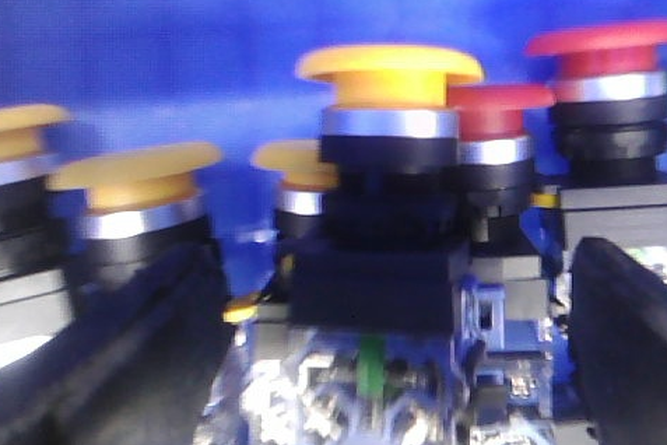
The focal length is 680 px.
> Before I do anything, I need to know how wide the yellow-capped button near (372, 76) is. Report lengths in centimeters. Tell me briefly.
Around 1.2 centimeters, I'd say.
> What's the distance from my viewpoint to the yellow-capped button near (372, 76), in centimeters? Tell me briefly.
Roughly 13.2 centimeters from the viewpoint.
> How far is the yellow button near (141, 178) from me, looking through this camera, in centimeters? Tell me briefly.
Close to 15.2 centimeters.
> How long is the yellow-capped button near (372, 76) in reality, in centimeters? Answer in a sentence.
It comes to about 3.7 centimeters.
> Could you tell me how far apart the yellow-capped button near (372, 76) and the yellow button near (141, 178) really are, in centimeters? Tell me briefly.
About 5.9 centimeters apart.
